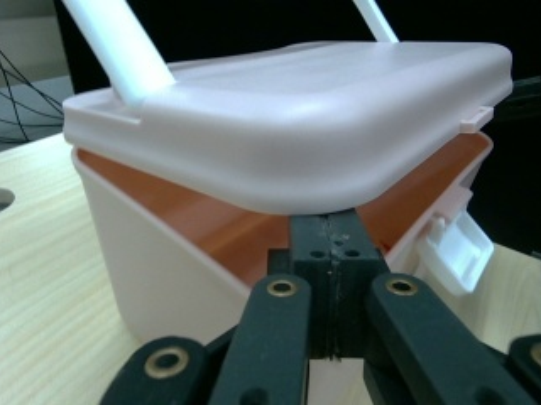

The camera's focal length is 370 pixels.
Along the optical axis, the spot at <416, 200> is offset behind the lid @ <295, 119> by 20 cm.
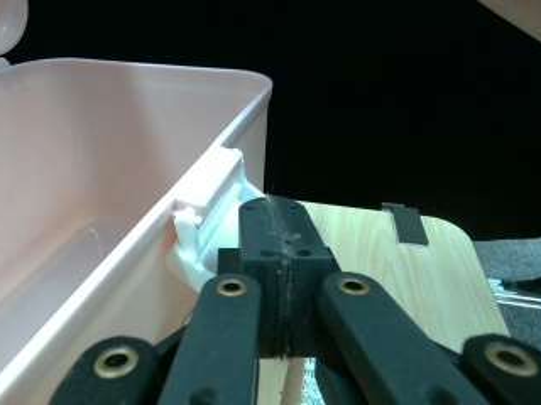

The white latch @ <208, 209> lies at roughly 9 cm from the camera.
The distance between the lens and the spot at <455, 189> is 106 cm.
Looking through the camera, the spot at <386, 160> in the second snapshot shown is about 103 cm away.
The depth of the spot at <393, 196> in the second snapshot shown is 109 cm.
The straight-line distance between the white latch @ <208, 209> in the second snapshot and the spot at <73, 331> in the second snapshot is 4 cm.
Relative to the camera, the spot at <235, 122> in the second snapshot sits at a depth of 14 cm.
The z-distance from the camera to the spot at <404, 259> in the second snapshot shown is 28 cm.
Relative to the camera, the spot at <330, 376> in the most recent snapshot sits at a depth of 7 cm.
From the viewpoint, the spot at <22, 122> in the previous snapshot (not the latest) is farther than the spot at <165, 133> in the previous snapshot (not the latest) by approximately 148 cm.
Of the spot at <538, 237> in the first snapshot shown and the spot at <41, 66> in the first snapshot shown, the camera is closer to the spot at <538, 237> in the first snapshot shown.
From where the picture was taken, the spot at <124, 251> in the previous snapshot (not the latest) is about 18 cm away.
